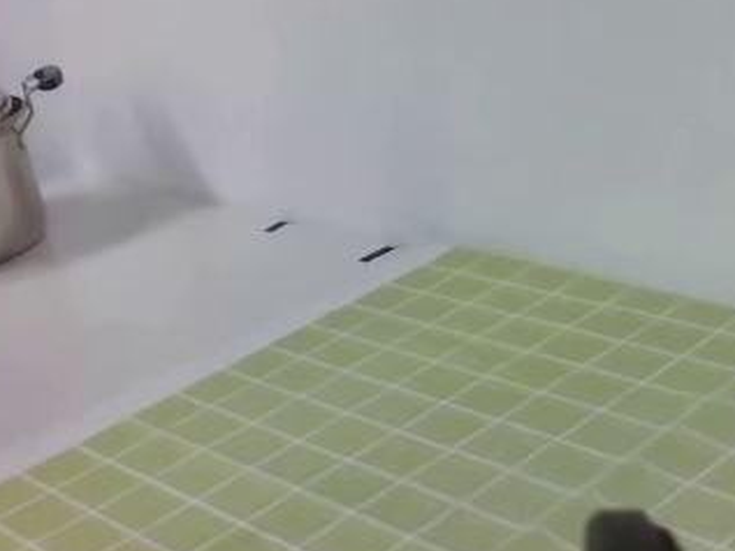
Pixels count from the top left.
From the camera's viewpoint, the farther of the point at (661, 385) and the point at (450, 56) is the point at (450, 56).
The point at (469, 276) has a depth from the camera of 40.2 inches.
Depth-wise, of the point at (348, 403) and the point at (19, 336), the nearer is the point at (348, 403).
